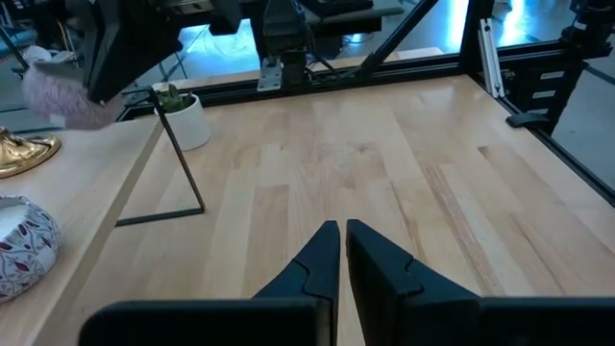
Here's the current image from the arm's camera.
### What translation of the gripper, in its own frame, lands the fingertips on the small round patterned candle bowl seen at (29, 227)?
The TCP reaches the small round patterned candle bowl seen at (29, 227) after a tool-frame translation of 165 mm left, 29 mm down and 53 mm forward.

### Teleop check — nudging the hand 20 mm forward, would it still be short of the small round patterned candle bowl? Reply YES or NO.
YES.

